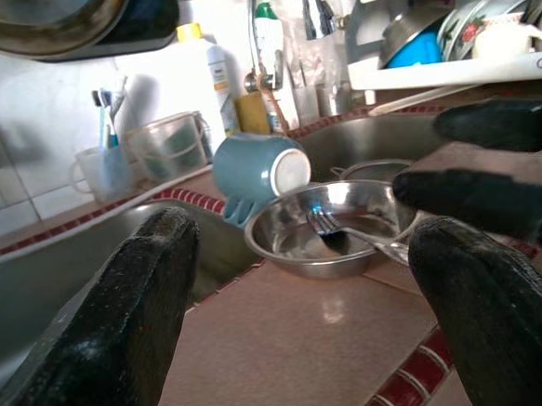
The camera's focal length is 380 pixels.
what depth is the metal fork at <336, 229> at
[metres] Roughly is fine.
Approx. 0.34 metres
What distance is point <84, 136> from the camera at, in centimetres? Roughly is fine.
Approx. 59 centimetres
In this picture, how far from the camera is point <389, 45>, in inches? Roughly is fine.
Approx. 33 inches
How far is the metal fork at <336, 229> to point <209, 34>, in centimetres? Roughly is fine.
Approx. 52 centimetres
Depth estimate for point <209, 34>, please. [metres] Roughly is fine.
Approx. 0.70 metres
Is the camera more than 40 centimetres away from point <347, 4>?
Yes
